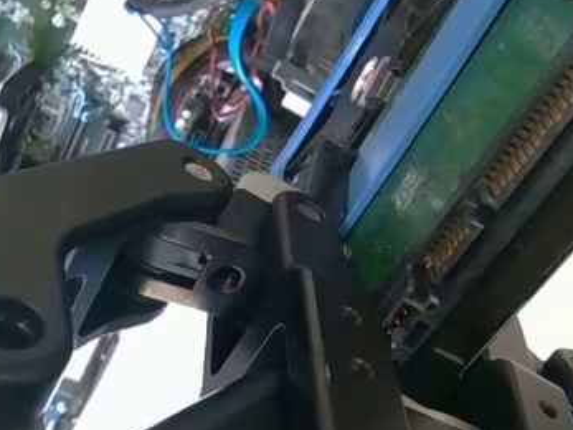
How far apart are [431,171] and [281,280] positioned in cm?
3.4

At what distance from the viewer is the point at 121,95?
1.426ft

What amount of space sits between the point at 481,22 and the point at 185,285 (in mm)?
68

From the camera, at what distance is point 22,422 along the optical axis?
2.72 inches

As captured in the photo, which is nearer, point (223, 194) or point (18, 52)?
point (223, 194)

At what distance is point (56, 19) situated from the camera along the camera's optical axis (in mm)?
414

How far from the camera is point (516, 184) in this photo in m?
0.10

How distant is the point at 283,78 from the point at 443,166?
181mm

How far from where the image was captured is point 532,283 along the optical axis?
10.0 cm

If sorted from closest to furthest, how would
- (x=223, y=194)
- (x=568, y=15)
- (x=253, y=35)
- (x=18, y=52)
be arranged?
(x=568, y=15), (x=223, y=194), (x=253, y=35), (x=18, y=52)

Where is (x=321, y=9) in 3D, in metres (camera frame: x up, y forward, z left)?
(0.084, 0.269, -0.015)

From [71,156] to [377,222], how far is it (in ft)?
1.24

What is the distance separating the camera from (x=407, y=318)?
0.11 metres

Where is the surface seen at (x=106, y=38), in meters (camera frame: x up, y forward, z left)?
(0.107, 0.412, 0.109)

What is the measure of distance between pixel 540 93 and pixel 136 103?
374 millimetres

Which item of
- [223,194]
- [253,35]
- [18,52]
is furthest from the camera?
[18,52]

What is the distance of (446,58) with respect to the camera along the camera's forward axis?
0.12 metres

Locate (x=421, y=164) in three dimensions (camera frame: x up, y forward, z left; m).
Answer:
(0.009, 0.116, -0.024)

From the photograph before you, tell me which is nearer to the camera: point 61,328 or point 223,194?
point 61,328

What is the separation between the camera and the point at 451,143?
0.11 m

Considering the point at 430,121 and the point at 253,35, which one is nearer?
the point at 430,121

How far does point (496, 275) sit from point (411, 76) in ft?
0.17

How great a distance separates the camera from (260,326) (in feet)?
0.33
